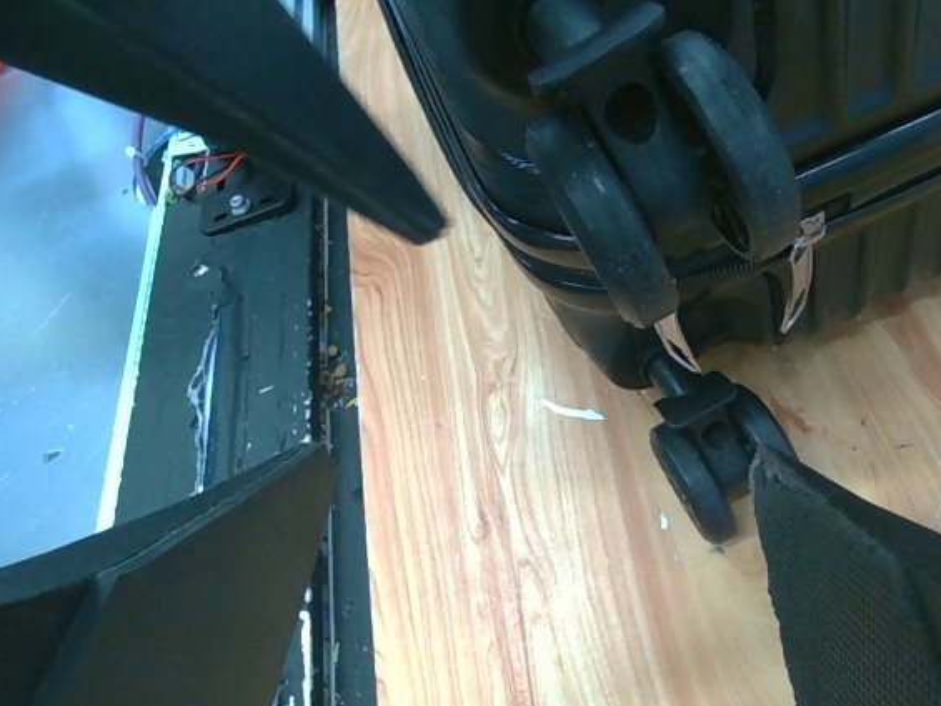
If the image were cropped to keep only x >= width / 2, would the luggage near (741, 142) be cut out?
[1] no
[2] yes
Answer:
[1]
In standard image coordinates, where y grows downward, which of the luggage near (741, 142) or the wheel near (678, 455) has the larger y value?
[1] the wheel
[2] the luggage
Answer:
[1]
